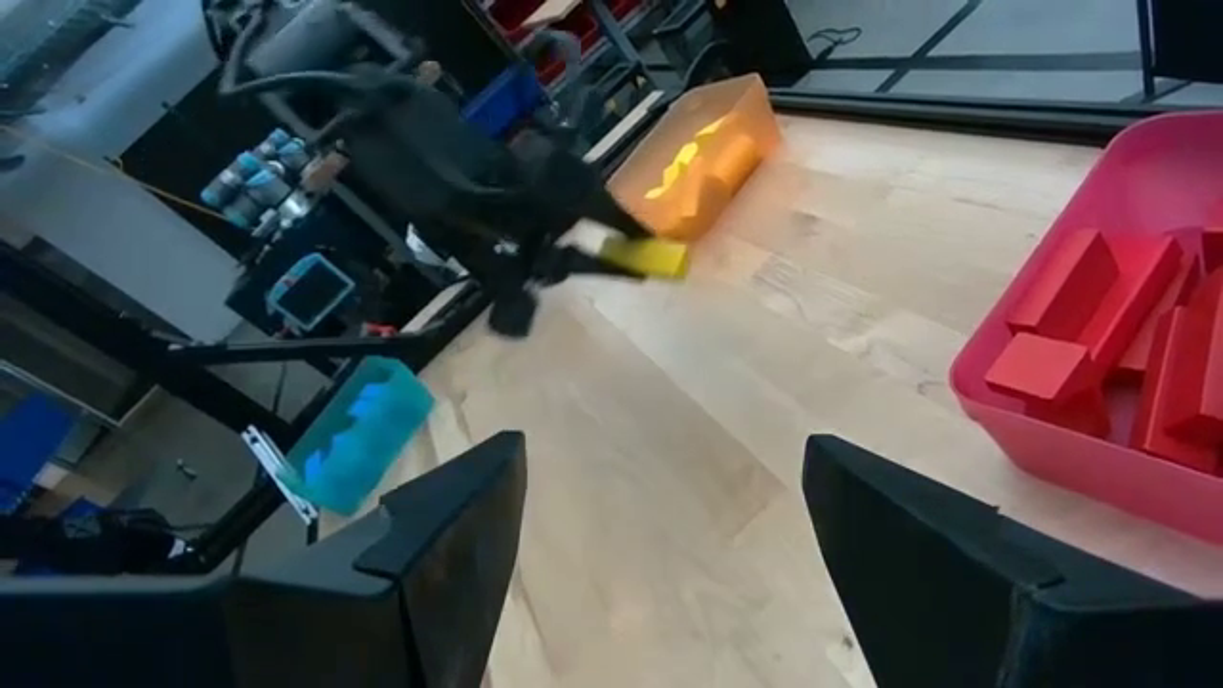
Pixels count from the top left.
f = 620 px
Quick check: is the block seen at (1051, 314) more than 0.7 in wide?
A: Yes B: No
A
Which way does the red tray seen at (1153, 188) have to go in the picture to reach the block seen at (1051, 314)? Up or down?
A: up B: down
B
